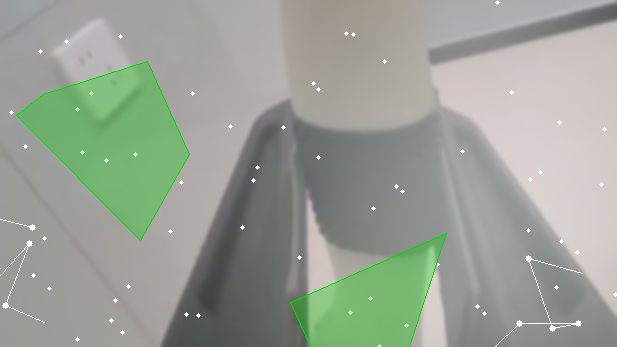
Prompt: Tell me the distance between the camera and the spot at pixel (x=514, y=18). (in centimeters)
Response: 221.0

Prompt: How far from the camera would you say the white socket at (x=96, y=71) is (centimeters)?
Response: 65.9

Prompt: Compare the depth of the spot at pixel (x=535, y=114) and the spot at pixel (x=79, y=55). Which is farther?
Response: spot at pixel (x=535, y=114)

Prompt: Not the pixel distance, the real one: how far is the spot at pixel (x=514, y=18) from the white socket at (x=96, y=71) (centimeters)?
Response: 186.6

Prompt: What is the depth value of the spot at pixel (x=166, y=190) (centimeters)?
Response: 73.0

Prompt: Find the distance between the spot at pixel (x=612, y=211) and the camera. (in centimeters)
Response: 66.3

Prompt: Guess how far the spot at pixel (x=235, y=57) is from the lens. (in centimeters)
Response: 89.8

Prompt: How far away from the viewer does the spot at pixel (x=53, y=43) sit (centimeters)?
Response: 61.3

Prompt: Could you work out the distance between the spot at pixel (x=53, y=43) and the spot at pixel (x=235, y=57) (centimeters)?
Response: 32.1

